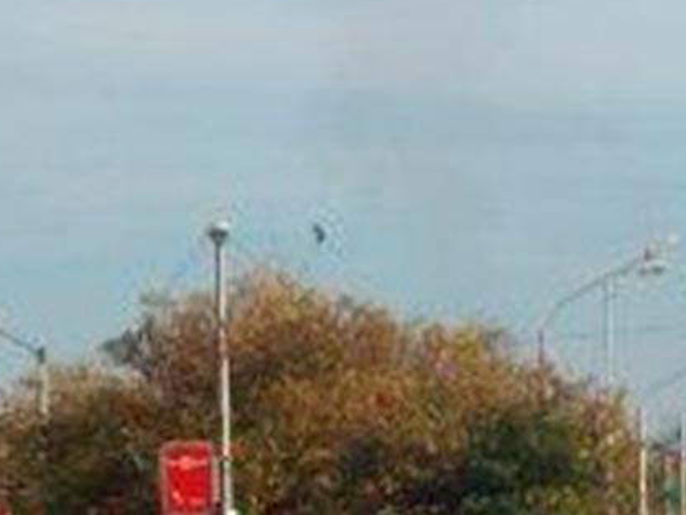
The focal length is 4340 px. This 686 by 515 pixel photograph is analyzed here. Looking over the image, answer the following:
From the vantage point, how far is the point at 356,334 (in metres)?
66.5

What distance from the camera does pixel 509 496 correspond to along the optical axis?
62730 millimetres

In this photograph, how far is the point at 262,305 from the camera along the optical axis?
2654 inches

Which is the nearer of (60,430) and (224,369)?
(224,369)

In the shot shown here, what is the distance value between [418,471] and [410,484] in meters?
0.42

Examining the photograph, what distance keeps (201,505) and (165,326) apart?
1039cm

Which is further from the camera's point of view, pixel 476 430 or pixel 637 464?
pixel 637 464

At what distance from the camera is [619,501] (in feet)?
231

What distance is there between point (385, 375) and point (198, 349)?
3.55 m

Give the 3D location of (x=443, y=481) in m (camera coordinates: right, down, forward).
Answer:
(1.47, 3.27, 63.48)

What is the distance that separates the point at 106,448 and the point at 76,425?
857mm

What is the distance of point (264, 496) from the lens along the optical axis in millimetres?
63235

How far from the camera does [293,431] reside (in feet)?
210

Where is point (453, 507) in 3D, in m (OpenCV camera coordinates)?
(1.61, 3.66, 63.45)

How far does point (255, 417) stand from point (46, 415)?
13.2 ft

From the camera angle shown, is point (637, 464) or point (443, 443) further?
point (637, 464)

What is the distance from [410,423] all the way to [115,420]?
18.2 feet

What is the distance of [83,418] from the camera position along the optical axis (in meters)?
67.2

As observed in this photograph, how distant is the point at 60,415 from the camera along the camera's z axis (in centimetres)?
6794

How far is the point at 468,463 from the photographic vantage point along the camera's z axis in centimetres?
6325

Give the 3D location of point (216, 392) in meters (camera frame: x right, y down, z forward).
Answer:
(-1.89, 2.02, 64.86)
